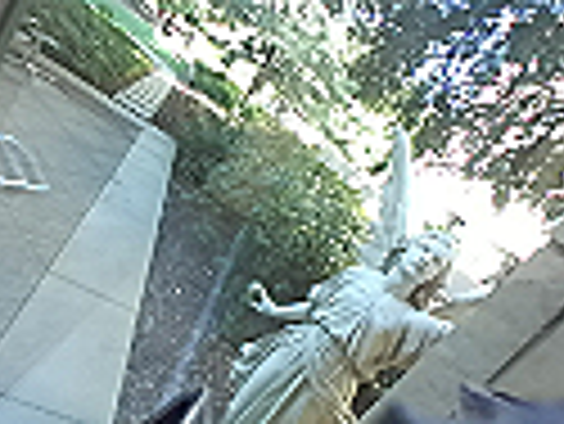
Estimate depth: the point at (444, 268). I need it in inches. 34
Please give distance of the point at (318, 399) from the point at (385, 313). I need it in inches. 11
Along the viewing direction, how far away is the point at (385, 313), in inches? 36
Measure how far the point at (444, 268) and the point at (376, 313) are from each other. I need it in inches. 7
